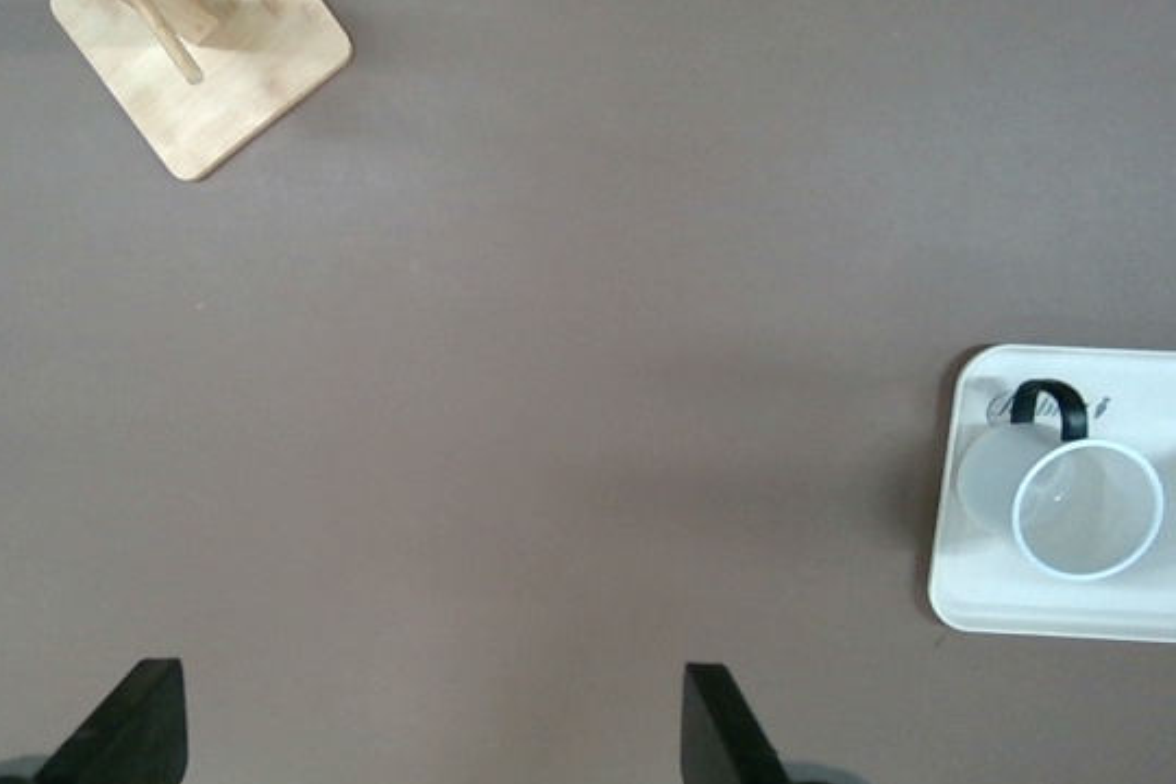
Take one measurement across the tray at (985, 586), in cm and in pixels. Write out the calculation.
Real size ≈ 22.0 cm
Edges: (1050, 634), (1064, 349)
Size in pixels = √((1064 − 1050)² + (634 − 349)²) = 285 px
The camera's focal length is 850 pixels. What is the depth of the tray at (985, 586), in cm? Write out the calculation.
Depth = focal length × real size ÷ size in pixels = 850 × 22.0 ÷ 285 = 65.6 cm
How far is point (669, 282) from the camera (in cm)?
61.7
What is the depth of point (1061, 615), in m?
0.640
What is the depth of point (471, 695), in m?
0.677
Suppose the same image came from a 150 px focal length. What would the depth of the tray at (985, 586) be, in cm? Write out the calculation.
Depth = focal length × real size ÷ size in pixels = 150 × 22.0 ÷ 285 = 11.6 cm
